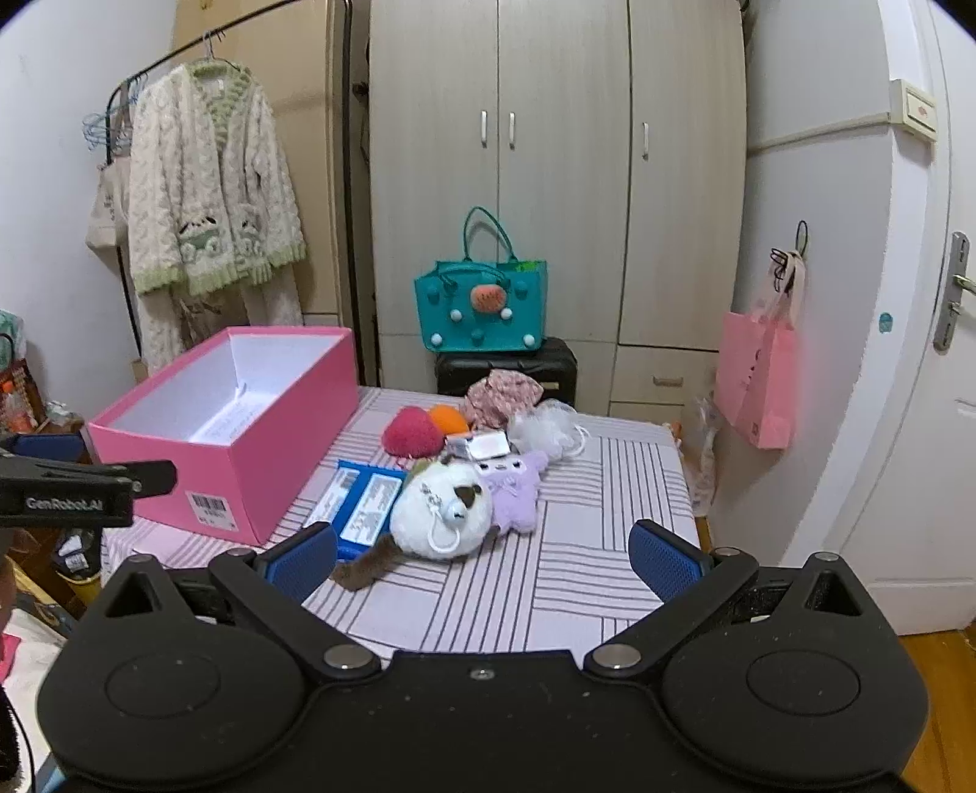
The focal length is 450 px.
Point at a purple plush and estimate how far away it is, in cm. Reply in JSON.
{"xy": [519, 488], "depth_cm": 39.5}
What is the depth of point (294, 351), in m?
0.540
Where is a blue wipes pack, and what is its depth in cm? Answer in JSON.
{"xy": [360, 501], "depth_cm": 39.9}
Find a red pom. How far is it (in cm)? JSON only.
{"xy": [412, 434], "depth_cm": 47.1}
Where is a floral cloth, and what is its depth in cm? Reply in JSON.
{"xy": [504, 394], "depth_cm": 50.0}
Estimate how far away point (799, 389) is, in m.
0.743
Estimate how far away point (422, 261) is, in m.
1.151
